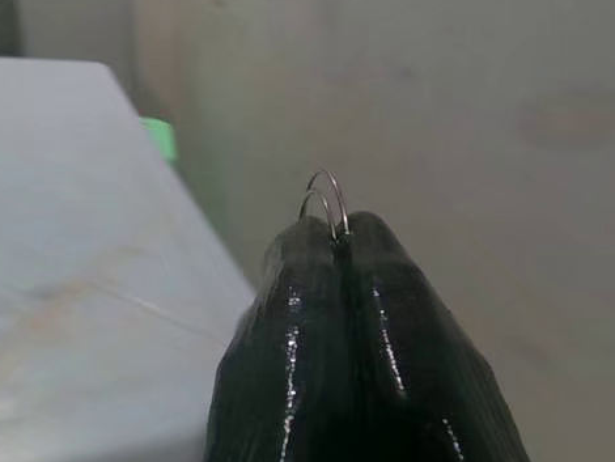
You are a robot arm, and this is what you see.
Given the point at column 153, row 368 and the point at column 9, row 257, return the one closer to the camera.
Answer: The point at column 153, row 368.
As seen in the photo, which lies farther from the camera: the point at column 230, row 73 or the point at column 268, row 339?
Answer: the point at column 230, row 73
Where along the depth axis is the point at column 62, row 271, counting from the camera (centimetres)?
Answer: Approximately 31 centimetres.
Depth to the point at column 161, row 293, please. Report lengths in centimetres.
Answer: Maybe 30 centimetres.
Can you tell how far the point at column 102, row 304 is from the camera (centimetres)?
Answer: About 29 centimetres.
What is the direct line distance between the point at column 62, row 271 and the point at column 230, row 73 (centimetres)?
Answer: Straight line: 70 centimetres.
